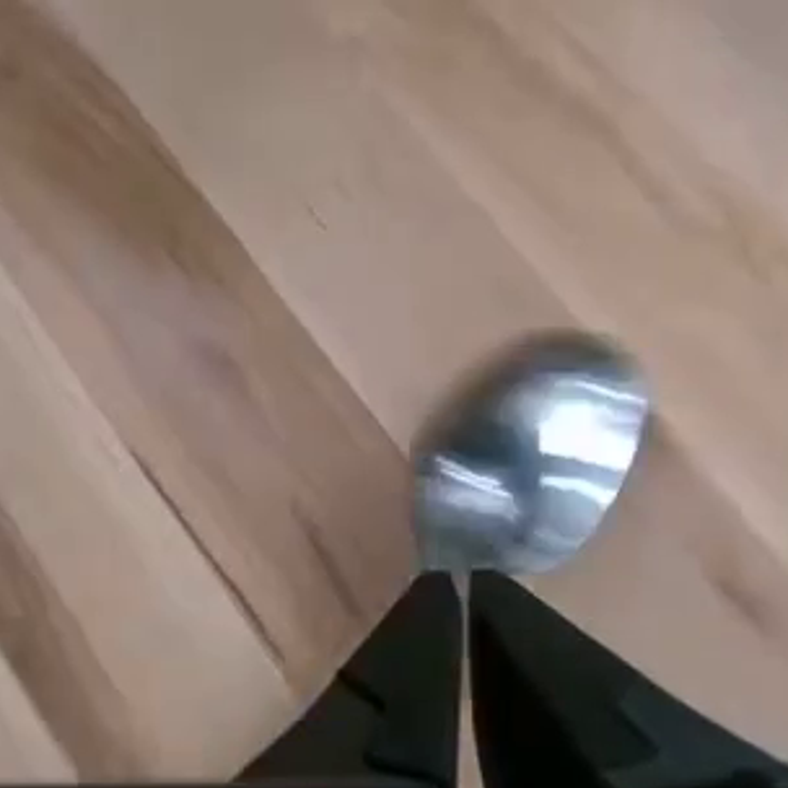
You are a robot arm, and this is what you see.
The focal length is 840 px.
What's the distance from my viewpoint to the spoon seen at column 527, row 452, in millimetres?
162 mm.
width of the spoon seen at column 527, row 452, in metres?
About 0.037 m across.
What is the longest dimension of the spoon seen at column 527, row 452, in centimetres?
5.7 cm end to end.
